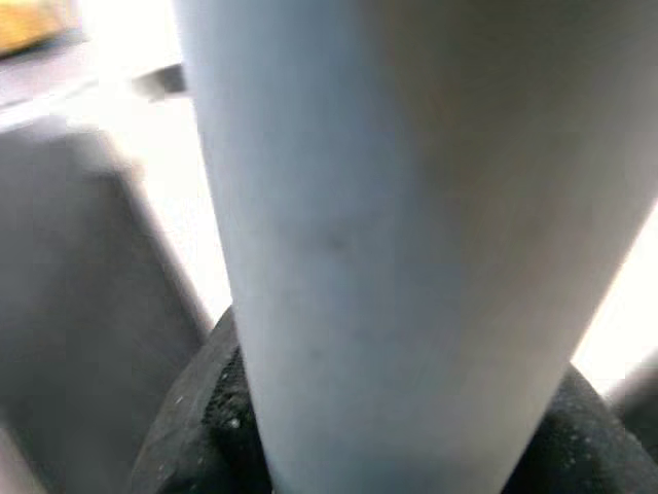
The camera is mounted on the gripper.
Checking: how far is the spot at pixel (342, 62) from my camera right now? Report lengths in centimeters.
4cm or so.
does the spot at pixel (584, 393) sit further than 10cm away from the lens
no
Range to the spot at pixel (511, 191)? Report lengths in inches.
Close to 2in.
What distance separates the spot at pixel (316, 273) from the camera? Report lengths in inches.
Estimated at 2in.
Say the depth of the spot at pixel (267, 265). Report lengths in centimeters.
I'd say 6cm.
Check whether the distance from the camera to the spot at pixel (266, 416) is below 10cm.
yes
